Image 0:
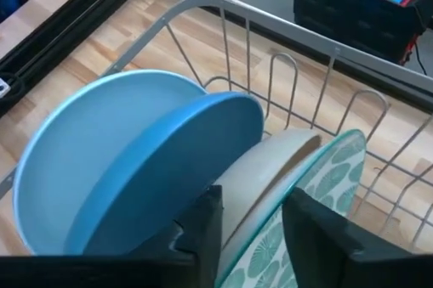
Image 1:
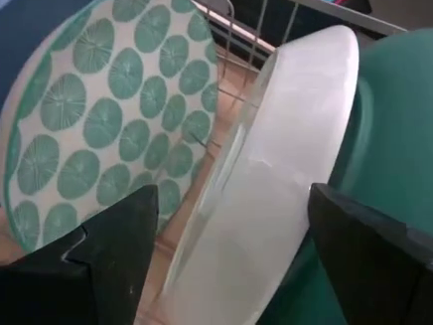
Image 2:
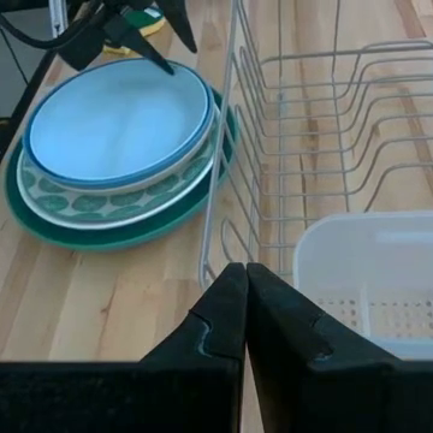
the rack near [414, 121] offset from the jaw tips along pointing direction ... 33.7 centimetres.
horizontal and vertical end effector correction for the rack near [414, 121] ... Right: 19.8 centimetres; up: 0.2 centimetres.
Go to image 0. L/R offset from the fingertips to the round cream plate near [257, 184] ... Left: 0.3 centimetres.
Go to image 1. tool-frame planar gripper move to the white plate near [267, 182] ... Right: 0.8 centimetres; up: 0.2 centimetres.
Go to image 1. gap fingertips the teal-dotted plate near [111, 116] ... 13.2 centimetres.
